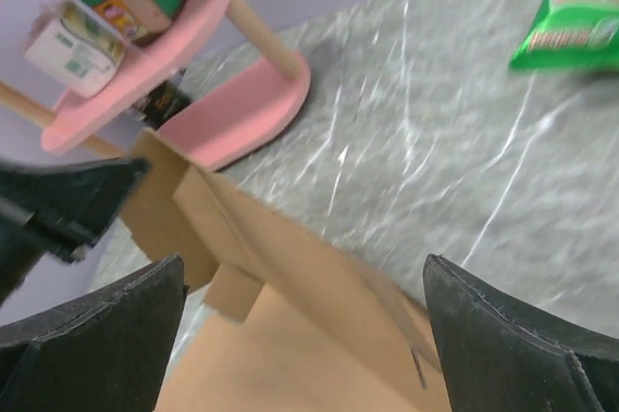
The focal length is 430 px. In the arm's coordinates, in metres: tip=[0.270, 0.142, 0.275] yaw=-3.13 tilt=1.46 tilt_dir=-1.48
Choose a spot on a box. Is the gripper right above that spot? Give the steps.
Box: pixel (311, 377)
Going straight down, the gripper lands at: (505, 383)
Gap right in the image ≈ -0.185 m
Gap up in the image ≈ 0.023 m
Image right, in the arm's axes = (cos(yaw), sin(yaw)) = (cos(-3.13), sin(-3.13)) = (-1.000, -0.012)
Image up, in the arm's axes = (-sin(yaw), cos(yaw)) = (0.012, -1.000)
Move = gap right * image right + gap up * image up = -0.185 * (-1.000, -0.012) + 0.023 * (0.012, -1.000) = (0.185, -0.021) m
Target = tip + move = (0.270, 0.142) + (0.185, -0.021) = (0.455, 0.121) m
Distance to move = sqrt(0.185^2 + (-0.021)^2) = 0.186 m
Lined up (within 0.02 m)? 0.186 >= 0.02, so no
